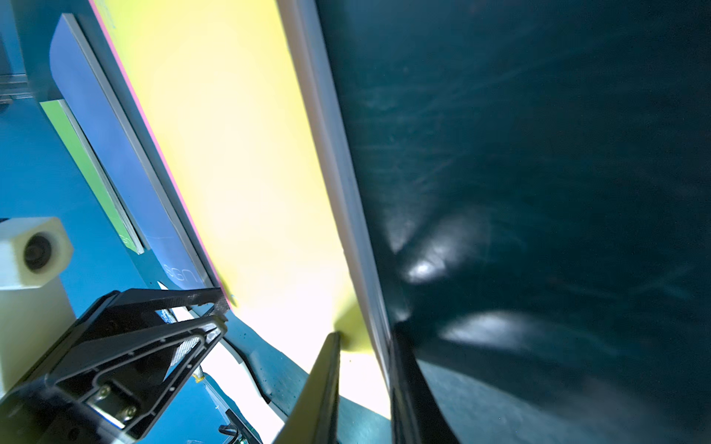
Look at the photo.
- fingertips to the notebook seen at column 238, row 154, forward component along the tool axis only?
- Around 2.4cm to go.
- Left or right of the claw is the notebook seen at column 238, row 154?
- Left, no doubt.
